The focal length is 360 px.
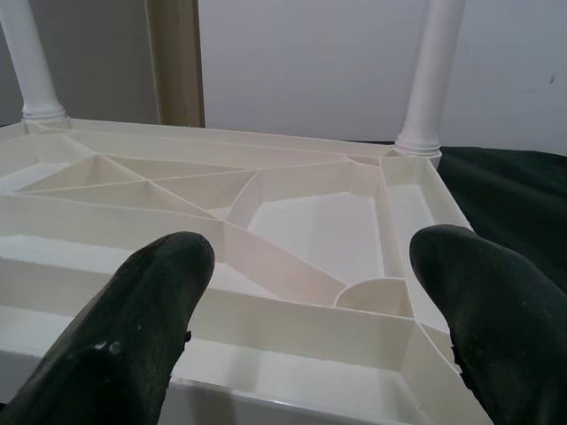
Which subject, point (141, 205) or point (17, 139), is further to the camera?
point (17, 139)

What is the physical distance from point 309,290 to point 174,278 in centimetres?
11.4

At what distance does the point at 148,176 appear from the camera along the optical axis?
335 mm

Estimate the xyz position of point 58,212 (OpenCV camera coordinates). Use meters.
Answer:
(-0.146, 0.003, 0.232)

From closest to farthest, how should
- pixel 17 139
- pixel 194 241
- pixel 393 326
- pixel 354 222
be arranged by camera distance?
pixel 194 241, pixel 393 326, pixel 354 222, pixel 17 139

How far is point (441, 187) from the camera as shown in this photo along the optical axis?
0.28m

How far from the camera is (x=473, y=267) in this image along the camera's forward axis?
75 mm

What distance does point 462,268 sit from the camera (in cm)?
7.8

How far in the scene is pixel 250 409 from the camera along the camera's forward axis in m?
0.11

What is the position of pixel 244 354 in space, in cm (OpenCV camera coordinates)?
(-1.7, 6.2, 15.2)

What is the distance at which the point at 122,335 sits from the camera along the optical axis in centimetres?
6.0

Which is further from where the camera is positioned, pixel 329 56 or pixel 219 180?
pixel 329 56

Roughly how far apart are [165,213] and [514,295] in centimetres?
19.3

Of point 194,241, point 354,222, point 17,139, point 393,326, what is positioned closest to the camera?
point 194,241

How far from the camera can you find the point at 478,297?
0.07 metres

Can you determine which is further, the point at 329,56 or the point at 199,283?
the point at 329,56

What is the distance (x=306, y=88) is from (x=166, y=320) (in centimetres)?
49.2

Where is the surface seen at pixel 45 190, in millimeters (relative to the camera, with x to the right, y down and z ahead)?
(-176, -13, 264)

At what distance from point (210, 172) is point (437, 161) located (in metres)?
0.22

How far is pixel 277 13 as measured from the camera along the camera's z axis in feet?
1.62

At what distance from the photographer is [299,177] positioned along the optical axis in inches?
12.37

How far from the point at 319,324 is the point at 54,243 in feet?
0.59

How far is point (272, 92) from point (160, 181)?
0.998ft
